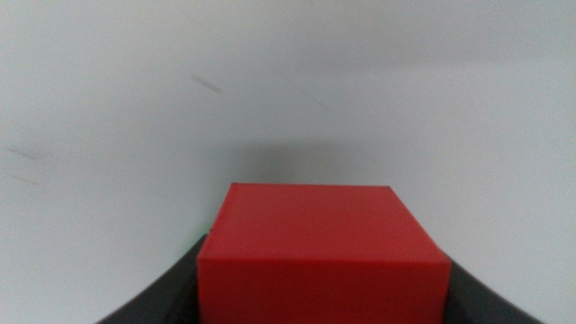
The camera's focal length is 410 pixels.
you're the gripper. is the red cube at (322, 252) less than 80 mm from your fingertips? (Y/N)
Y.
